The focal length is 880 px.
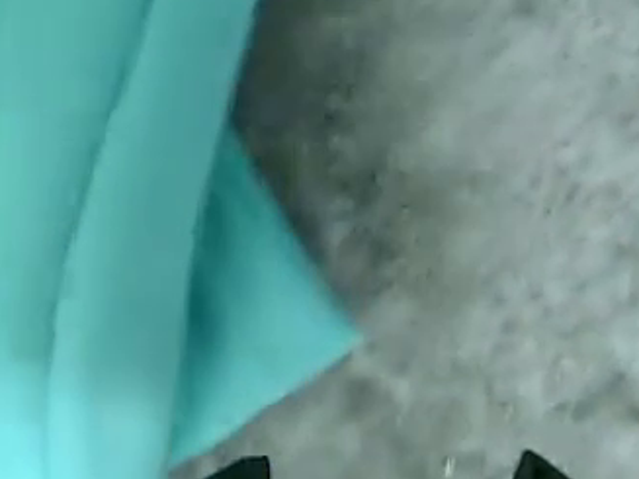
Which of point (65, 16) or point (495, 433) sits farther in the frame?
point (495, 433)

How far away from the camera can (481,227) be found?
143 mm

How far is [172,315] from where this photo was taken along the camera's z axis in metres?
0.143

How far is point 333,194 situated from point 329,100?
0.015m

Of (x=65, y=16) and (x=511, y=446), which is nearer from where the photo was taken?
(x=65, y=16)

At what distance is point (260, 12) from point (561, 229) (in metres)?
0.058

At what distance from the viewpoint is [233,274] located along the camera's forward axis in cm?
14.4

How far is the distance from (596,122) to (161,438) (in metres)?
0.087

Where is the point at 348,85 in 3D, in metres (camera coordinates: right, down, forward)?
(0.004, -0.023, 0.137)

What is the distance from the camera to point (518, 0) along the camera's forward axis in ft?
0.437

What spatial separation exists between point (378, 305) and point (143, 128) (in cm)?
4.7

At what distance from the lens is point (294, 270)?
14.5 centimetres

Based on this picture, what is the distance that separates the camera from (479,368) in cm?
15.0

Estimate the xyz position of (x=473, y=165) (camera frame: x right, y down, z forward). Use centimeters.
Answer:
(2.4, -1.2, 14.0)

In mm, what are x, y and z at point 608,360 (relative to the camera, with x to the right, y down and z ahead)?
(50, 21, 150)

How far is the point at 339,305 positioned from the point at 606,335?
46mm

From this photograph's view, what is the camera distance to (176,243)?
0.140m

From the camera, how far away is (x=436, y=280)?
0.146 metres

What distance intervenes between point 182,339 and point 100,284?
0.016 metres

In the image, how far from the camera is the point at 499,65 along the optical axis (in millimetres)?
136
